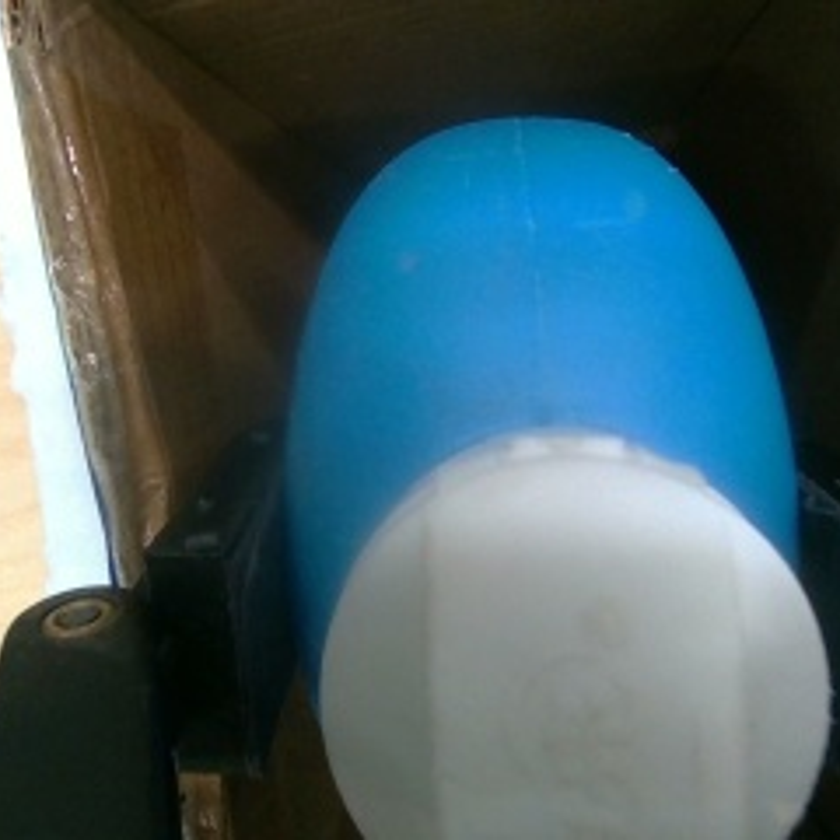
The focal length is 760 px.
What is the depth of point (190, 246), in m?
0.104
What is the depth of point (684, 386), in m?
0.068
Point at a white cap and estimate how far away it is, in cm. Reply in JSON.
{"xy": [575, 687], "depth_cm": 5.4}
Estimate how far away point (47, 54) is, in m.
0.077
